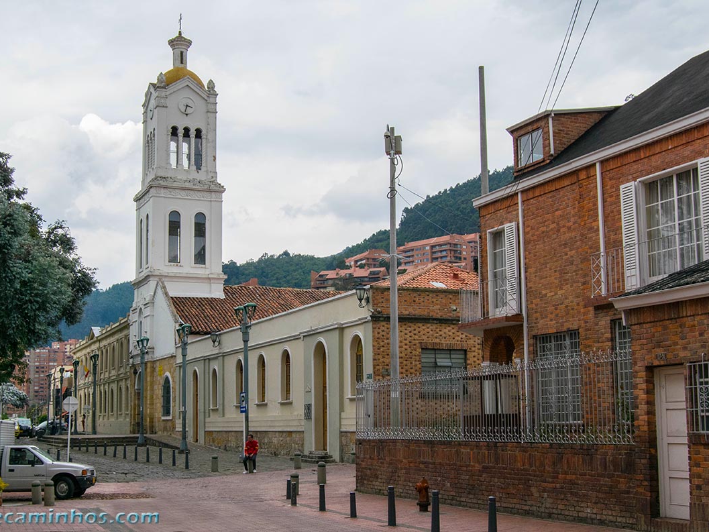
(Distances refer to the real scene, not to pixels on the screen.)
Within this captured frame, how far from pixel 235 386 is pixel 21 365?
9684mm

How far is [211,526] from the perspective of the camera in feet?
53.5

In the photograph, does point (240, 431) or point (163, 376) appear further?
point (163, 376)

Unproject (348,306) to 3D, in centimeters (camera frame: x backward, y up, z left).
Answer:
(-3207, -140, 21)

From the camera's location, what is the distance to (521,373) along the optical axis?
1731 centimetres

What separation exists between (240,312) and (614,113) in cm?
1694

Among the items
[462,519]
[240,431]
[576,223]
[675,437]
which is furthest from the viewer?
[240,431]

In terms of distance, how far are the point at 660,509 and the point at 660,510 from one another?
0.01 m

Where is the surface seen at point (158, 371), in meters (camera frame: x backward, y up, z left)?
(-53.77, -6.08, 11.31)

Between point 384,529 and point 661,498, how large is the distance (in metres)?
4.45

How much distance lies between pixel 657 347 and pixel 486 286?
911 cm

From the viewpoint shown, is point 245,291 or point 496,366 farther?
point 245,291

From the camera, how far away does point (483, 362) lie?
22.7 metres

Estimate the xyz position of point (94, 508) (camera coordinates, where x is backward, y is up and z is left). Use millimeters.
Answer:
(-19746, -5146, 5515)

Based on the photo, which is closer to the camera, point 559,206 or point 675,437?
point 675,437

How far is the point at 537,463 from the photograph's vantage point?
53.9 ft

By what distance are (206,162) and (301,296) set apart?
10.1m

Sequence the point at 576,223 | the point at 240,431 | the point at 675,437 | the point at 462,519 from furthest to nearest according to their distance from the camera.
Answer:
the point at 240,431 → the point at 576,223 → the point at 462,519 → the point at 675,437

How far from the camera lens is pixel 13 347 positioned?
1426 inches

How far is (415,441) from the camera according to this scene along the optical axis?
20325mm

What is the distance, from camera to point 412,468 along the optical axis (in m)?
20.4

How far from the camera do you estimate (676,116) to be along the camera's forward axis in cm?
1827

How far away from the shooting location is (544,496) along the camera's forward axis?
16.2m
